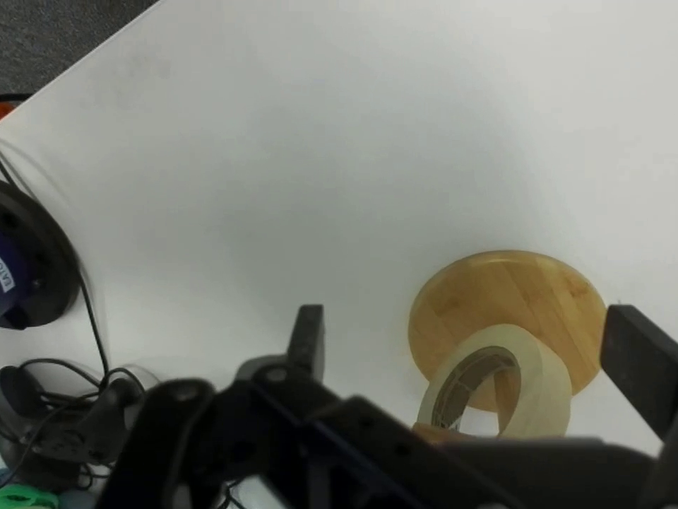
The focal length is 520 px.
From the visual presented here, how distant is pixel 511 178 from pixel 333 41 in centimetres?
15.7

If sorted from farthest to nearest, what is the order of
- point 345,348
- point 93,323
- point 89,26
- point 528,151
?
point 89,26 > point 93,323 > point 345,348 > point 528,151

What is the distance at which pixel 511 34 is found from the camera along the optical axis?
0.325 m

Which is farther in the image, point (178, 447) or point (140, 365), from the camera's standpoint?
point (140, 365)

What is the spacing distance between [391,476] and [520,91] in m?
0.318

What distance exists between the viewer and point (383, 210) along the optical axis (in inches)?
15.89

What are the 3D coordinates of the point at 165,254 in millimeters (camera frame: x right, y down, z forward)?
(-154, 0, 468)

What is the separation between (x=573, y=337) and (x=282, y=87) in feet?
0.975

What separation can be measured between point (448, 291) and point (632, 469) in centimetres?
32.9

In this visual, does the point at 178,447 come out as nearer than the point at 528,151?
Yes

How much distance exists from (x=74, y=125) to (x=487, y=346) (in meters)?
0.362

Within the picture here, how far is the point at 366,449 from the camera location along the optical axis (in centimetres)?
8.5

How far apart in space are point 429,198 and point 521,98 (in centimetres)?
9.5

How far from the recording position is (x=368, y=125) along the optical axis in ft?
1.222

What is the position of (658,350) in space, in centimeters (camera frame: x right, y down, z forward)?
(8.0, 2.4, 12.6)

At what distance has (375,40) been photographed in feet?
1.128

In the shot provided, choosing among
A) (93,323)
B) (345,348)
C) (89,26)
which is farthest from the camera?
(89,26)

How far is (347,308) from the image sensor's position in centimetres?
45.8

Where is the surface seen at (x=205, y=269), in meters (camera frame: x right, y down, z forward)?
(-0.119, 0.014, 0.467)

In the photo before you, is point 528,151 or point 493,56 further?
point 528,151

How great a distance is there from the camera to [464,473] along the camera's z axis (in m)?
0.076

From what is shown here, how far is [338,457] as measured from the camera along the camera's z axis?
0.288 ft

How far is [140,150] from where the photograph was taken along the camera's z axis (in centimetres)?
42.0
